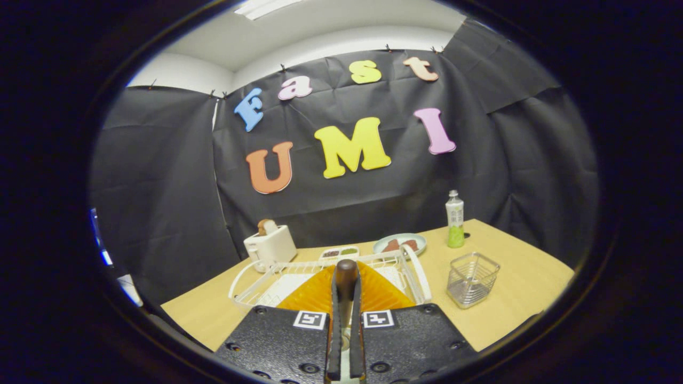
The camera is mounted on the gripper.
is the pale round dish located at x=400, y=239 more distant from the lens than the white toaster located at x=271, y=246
yep
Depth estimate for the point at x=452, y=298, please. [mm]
approx. 235 millimetres
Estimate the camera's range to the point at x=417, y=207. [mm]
approx. 830 millimetres
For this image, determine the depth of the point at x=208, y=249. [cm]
approx. 76.3 centimetres
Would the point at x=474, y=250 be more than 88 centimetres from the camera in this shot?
nope
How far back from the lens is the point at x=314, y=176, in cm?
approx. 89.5 centimetres
